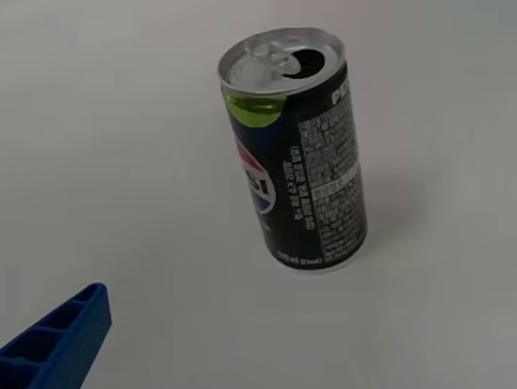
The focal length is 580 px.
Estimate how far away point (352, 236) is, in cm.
27.2
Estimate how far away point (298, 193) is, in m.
0.244
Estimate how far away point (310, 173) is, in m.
0.238
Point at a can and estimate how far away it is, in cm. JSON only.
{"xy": [291, 116], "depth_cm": 22.0}
